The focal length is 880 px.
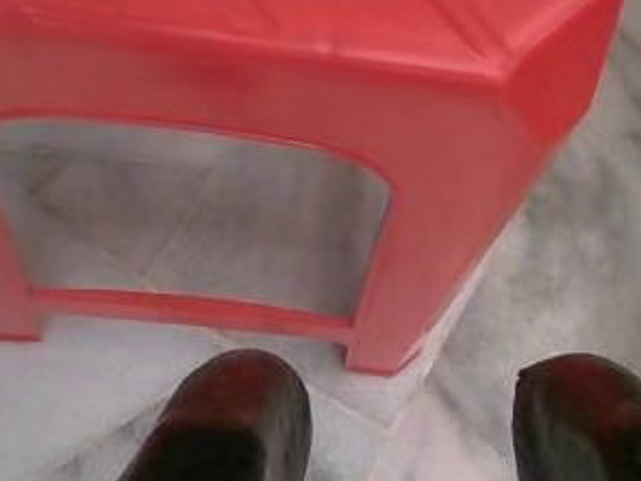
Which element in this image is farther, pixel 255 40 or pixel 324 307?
pixel 324 307

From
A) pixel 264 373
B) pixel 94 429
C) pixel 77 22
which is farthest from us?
pixel 94 429

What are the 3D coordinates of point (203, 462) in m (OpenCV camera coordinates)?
(-0.010, 0.018, 0.070)

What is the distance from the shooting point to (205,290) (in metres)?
0.688

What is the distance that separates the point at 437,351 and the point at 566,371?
61.9cm

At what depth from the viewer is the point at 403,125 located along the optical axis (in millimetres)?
286

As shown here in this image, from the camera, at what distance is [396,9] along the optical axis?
0.272m

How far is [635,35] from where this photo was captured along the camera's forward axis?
81.0cm

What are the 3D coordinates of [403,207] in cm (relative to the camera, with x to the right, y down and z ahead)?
(3.3, -1.3, 35.3)

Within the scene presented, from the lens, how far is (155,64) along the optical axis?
0.265 metres

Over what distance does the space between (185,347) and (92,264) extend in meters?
0.096

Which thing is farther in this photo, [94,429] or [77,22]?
[94,429]

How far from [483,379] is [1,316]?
367 mm

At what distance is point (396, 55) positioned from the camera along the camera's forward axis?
26.9 centimetres

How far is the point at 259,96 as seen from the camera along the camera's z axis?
274 mm

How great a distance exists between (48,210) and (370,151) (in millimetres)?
449

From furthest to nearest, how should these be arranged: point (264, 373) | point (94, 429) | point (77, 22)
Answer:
point (94, 429), point (77, 22), point (264, 373)

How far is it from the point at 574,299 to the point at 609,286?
34mm

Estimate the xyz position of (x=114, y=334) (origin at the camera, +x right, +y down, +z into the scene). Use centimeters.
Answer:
(-15.7, 7.1, 67.1)

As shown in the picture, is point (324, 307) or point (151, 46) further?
point (324, 307)

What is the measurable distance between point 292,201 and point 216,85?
442mm

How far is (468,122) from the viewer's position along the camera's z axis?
281 mm

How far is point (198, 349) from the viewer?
0.677 metres
